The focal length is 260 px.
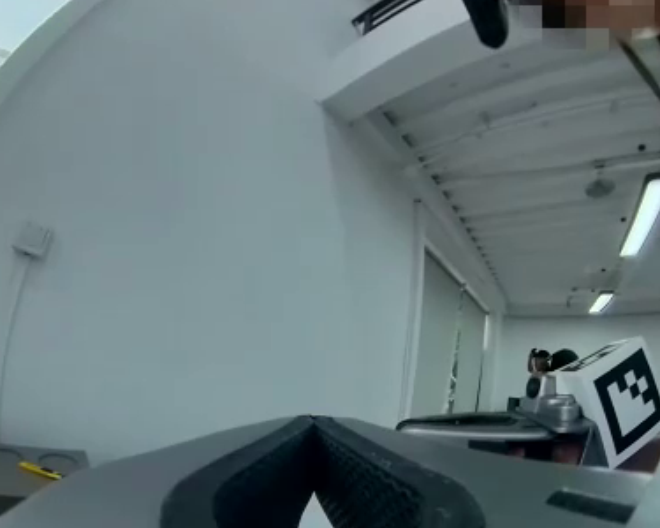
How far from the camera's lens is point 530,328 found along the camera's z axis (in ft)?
14.802

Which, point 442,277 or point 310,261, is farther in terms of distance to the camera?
point 442,277

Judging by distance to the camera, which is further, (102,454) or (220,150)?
(220,150)

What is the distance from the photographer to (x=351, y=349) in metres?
1.288

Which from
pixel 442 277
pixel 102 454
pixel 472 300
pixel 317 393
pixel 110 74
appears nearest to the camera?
pixel 102 454

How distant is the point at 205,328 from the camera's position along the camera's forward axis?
0.762 meters

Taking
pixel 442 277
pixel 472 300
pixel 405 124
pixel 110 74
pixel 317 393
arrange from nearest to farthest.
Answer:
pixel 110 74, pixel 317 393, pixel 405 124, pixel 442 277, pixel 472 300

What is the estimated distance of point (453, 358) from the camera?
312.1 centimetres

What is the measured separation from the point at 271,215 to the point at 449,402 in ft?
10.955

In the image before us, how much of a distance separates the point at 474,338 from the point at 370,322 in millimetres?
3396

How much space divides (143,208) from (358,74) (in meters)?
1.197

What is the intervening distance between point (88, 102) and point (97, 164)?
0.704 feet

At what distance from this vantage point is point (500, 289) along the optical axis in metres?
4.255

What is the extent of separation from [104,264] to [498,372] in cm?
592.2

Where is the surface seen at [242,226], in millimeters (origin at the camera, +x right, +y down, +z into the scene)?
(-311, -139, 914)

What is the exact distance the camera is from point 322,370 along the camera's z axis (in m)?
1.125

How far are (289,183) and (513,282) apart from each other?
13.571 ft

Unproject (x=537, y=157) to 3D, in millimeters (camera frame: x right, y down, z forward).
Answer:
(1522, -800, 1658)

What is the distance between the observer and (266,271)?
3.179ft

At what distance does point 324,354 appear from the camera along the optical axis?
1143 mm

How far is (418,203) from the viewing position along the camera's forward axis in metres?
2.146

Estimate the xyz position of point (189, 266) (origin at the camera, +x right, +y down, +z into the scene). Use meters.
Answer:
(-0.433, 0.003, 0.753)
